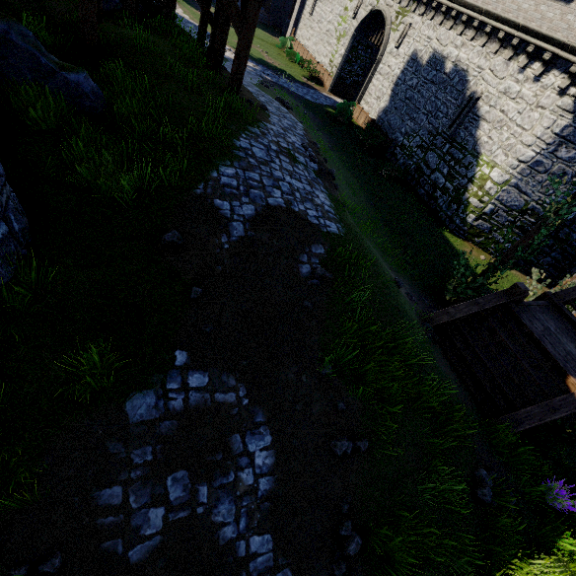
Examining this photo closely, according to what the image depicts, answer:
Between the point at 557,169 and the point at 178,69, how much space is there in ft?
54.9

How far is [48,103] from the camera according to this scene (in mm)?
5854

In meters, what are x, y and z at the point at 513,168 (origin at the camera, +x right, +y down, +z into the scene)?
(10.98, -5.81, 15.85)

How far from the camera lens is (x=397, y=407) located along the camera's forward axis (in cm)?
542

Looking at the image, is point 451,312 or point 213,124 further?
point 451,312

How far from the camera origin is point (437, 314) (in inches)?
359

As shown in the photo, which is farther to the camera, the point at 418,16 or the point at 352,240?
the point at 418,16

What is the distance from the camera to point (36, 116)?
552 cm

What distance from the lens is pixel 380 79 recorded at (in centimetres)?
2398

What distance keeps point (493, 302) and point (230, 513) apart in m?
8.67

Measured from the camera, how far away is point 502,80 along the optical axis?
53.9ft

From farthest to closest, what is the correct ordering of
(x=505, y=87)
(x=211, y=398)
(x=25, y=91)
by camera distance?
(x=505, y=87)
(x=25, y=91)
(x=211, y=398)

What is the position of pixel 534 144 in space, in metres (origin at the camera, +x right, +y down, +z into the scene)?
(11.38, -6.61, 15.11)

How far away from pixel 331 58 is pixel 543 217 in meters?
27.7

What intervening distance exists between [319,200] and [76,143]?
5335 mm

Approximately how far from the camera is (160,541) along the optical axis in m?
3.90

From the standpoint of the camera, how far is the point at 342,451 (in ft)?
16.3

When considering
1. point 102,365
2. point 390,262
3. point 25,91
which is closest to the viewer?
point 102,365

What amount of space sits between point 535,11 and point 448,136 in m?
5.71

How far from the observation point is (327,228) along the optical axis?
301 inches

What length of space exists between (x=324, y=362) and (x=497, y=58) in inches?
779

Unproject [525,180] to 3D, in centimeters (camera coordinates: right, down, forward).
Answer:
(1153, -517, 1582)

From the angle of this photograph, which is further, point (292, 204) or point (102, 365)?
point (292, 204)
